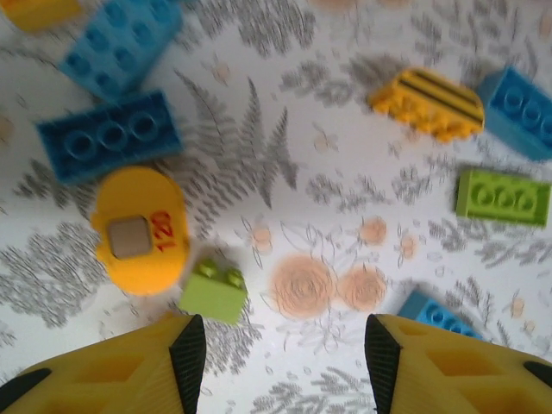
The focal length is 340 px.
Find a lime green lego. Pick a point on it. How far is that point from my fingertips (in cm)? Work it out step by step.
Where the fingertips would meet: pixel (285, 330), depth: about 9.4 cm
Lime green lego: pixel (493, 196), depth: about 22.1 cm
Forward = object depth - fingertip depth = 22.1 - 9.4 = 12.7 cm
Right of the fingertips: about 14.1 cm
Down from the fingertips: about -4.2 cm
Straight-line distance = sqrt(forward^2 + right^2 + down^2) = sqrt(12.7^2 + 14.1^2 + (-4.2)^2) = 19.4 cm
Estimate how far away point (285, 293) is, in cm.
21.0
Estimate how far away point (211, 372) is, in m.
0.204
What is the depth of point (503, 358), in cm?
6.4
